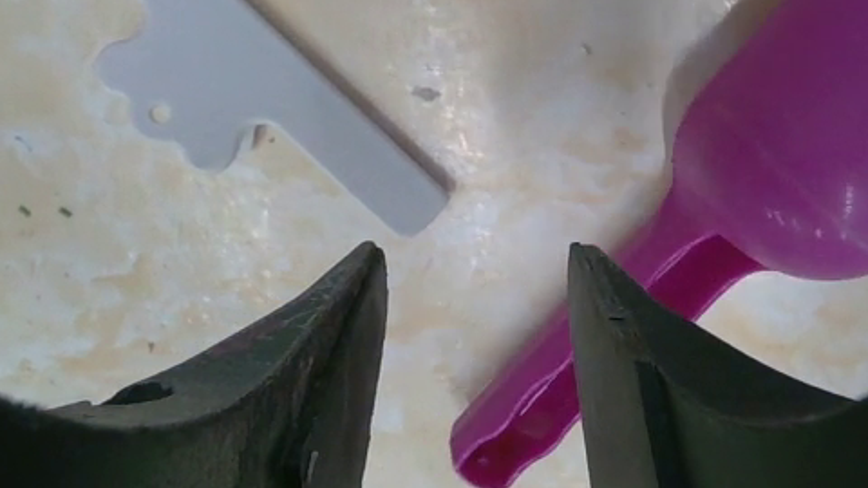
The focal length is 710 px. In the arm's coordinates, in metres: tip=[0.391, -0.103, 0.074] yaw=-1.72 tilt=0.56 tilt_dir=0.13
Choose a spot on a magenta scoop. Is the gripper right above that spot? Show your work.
Magenta scoop: at (834, 145)
Spot straight below the gripper: (519, 164)
Gap right in the picture ≈ 0.072 m
Gap up in the picture ≈ 0.023 m
Picture right, in the arm's axes = (cos(yaw), sin(yaw)) = (cos(-1.72), sin(-1.72)) = (-0.149, -0.989)
Picture up, in the arm's axes = (-sin(yaw), cos(yaw)) = (0.989, -0.149)
Move = gap right × picture right + gap up × picture up = 0.072 × (-0.149, -0.989) + 0.023 × (0.989, -0.149) = (0.012, -0.075) m
Goal = tip + move = (0.391, -0.103) + (0.012, -0.075) = (0.403, -0.178) m
Length of the move = √(0.012² + (-0.075)²) = 0.076 m
Lined up (within 0.02 m)? 0.076 ≥ 0.02, so no
